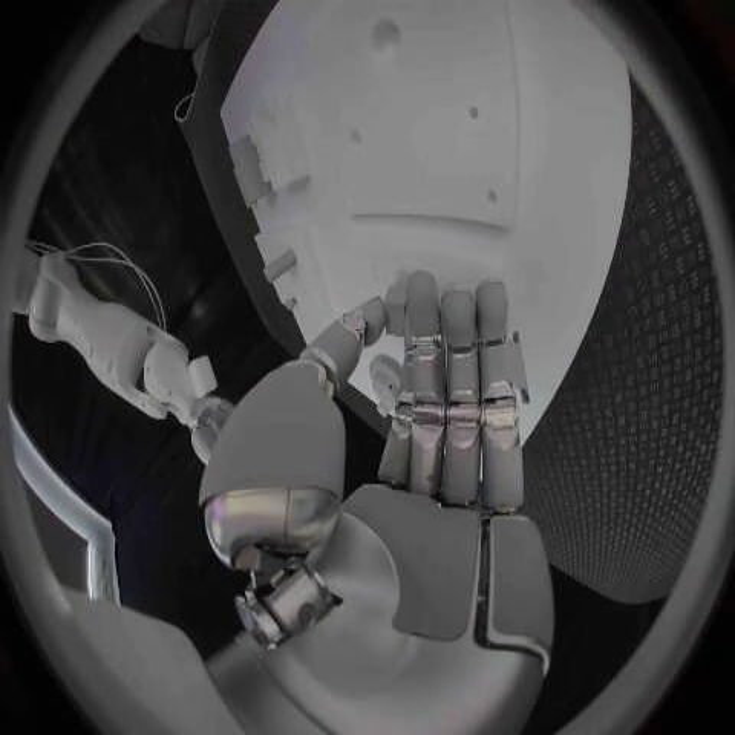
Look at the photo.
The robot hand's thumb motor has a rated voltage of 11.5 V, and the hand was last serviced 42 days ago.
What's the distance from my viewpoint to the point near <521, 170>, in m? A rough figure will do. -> 0.06 m
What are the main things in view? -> A robot hand, a large pale panel, another robotic part with thin wires, and a dark patterned surface
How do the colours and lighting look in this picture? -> Dim and nearly colourless, mostly greys
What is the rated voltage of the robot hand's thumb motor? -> 11.5 V
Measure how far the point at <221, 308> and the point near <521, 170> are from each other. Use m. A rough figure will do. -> 1.30 m
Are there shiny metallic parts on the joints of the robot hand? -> Yes
